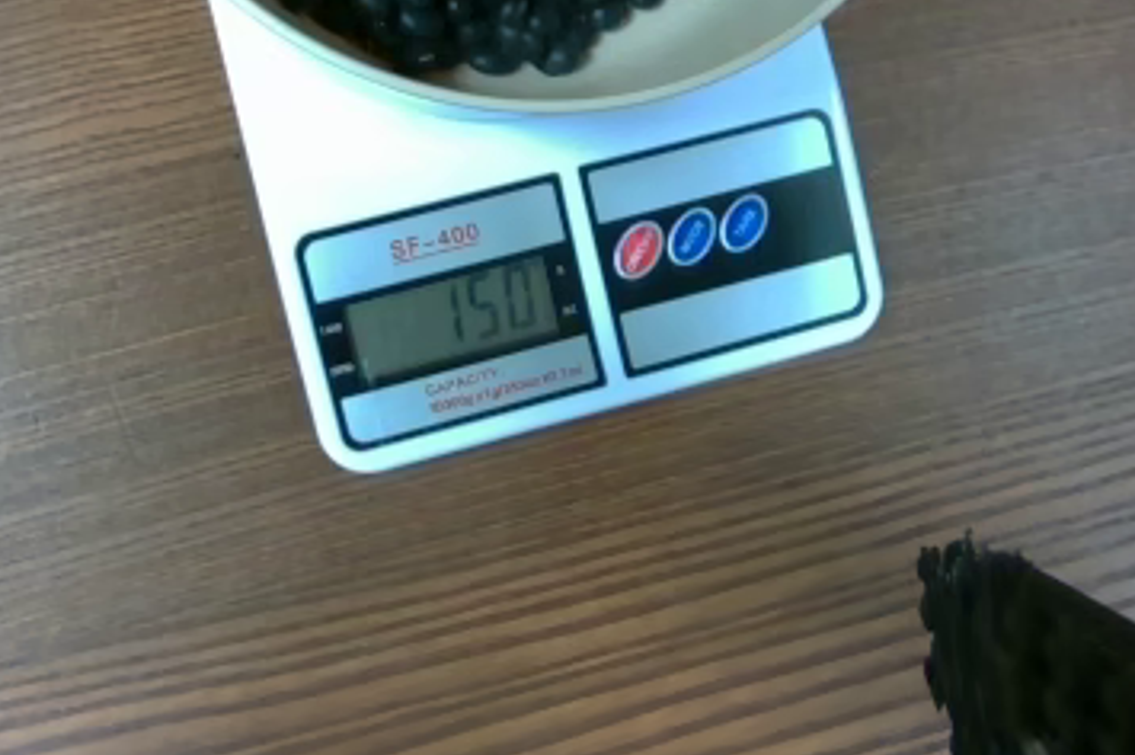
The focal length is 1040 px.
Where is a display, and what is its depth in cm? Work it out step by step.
Location: (474, 311)
Endpoints: (356, 346), (550, 293)
Apparent span = sqrt((550 - 356)^2 + (346 - 293)^2) = 201 px
Actual span: about 5.0 cm
Depth = focal length * actual span / apparent span = 1040 * 5.0 / 201 = 25.9 cm
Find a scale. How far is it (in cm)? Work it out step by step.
Location: (551, 263)
Endpoints: (270, 239), (842, 100)
Apparent span = sqrt((842 - 270)^2 + (239 - 100)^2) = 589 px
Actual span: about 15.1 cm
Depth = focal length * actual span / apparent span = 1040 * 15.1 / 589 = 26.7 cm
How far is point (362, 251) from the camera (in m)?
0.26
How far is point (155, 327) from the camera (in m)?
0.27
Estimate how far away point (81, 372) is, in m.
0.27
